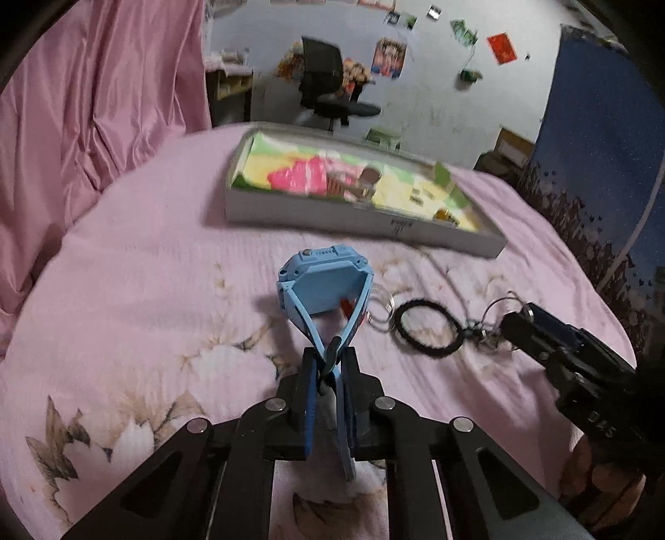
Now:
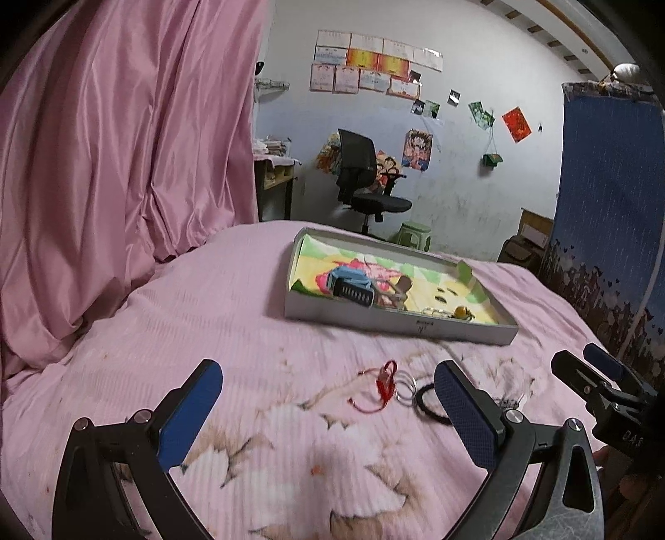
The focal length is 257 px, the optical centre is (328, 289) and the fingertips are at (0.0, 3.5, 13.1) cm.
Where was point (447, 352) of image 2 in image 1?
[429, 260]
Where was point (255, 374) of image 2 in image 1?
[183, 306]
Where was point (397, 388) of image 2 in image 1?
[369, 307]
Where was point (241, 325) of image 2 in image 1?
[172, 241]
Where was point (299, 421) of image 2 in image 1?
[238, 369]
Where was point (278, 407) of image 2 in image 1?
[210, 351]
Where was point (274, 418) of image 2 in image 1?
[204, 368]
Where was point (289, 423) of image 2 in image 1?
[224, 373]
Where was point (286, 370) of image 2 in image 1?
[222, 294]
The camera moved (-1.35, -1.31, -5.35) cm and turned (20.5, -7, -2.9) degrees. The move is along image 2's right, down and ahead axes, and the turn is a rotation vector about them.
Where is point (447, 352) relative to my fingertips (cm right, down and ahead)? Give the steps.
Same point in image 1: (429, 260)
Lens distortion: too large to triangulate
Estimated depth ≈ 26.9 cm
Right of the camera ≈ 13.8 cm
Down from the camera ≈ 7.3 cm
Offset = (right, down, depth) − fingertips = (13.8, 7.3, 26.9) − (0.0, 3.5, 13.1) = (13.8, 3.8, 13.8) cm
If I closed now, would that point be between the fingertips? no
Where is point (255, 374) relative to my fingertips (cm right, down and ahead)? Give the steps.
Same point in image 1: (183, 306)
Lens distortion: too large to triangulate
Estimated depth ≈ 18.0 cm
Right of the camera ≈ -5.5 cm
Down from the camera ≈ 6.4 cm
Offset = (right, down, depth) − fingertips = (-5.5, 6.4, 18.0) − (0.0, 3.5, 13.1) = (-5.5, 2.9, 4.9) cm
If I closed now, would that point be between the fingertips? no
